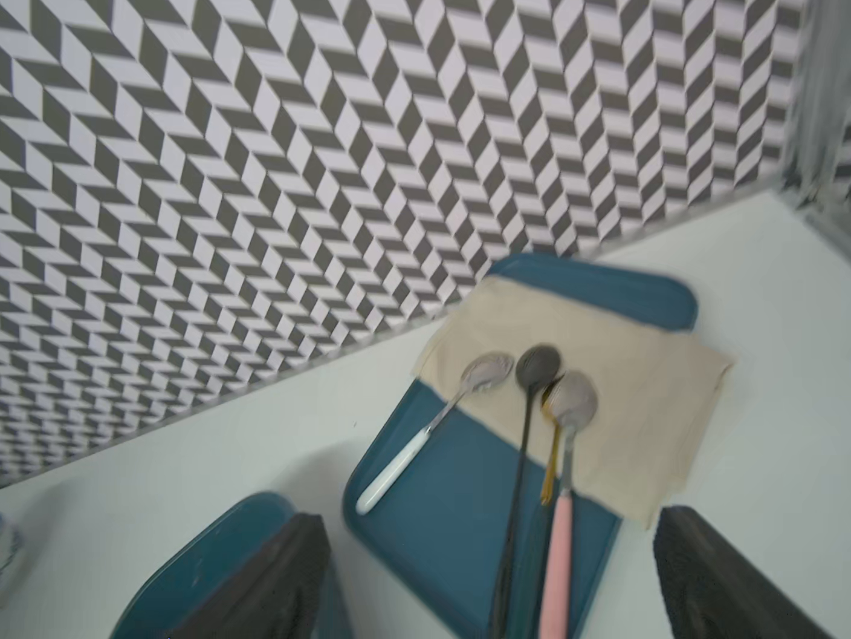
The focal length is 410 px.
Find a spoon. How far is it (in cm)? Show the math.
Position in the image: (489, 370)
Opposite edges: (362, 492), (505, 354)
Apparent span = sqrt((505 - 362)^2 + (492 - 354)^2) = 199 px
Physical span: about 17.3 cm
Distance from the camera = focal length * physical span / apparent span = 410 * 17.3 / 199 = 35.6 cm
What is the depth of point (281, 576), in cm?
7.4
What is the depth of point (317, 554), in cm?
9.0
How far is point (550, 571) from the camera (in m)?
0.265
